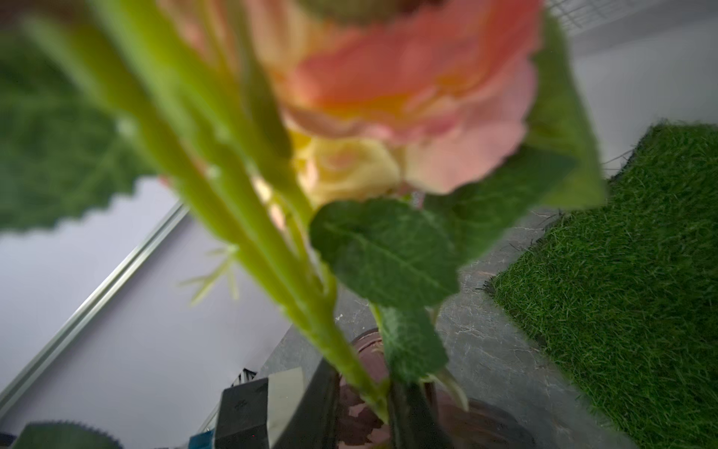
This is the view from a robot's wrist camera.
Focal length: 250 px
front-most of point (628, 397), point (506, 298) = point (628, 397)
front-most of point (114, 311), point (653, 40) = point (653, 40)
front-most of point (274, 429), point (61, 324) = point (274, 429)
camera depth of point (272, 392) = 143 millimeters
